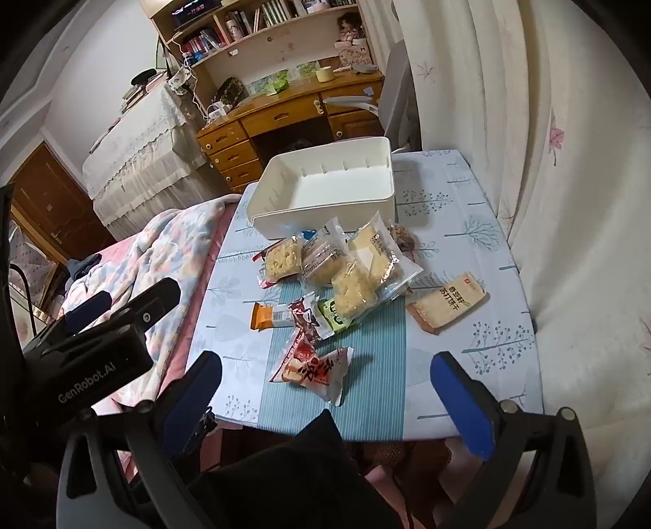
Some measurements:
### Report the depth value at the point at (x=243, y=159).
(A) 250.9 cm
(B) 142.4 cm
(B)

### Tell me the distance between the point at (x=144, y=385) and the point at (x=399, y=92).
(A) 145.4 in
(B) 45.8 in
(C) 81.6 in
(B)

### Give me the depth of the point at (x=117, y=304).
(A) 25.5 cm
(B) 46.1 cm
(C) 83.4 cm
(C)

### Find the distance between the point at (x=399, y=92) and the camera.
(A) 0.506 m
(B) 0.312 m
(A)

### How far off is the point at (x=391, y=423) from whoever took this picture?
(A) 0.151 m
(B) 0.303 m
(B)

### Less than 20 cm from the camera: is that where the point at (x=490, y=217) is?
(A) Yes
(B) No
(B)

